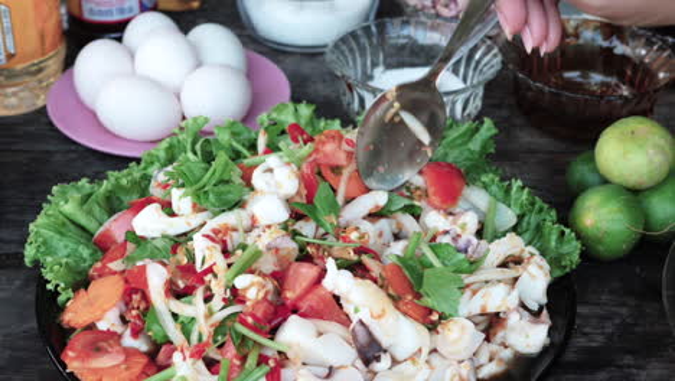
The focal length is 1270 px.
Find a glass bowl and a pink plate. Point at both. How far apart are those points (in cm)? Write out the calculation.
Glass bowl: pixel (410, 54), depth ≈ 93.8 cm
Pink plate: pixel (118, 146), depth ≈ 84.4 cm
Offset across the image ≈ 21.1 cm
Depth offset = 93.8 - 84.4 = 9.4 cm
Distance = sqrt(offset across the image^2 + depth offset^2) = sqrt(21.1^2 + 9.4^2) = 23.1 cm
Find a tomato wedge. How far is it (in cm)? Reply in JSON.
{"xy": [123, 222], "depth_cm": 71.5}
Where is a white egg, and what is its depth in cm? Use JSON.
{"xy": [139, 108], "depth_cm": 83.5}
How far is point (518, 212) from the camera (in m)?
0.74
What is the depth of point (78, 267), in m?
0.69
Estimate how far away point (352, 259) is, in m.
0.69
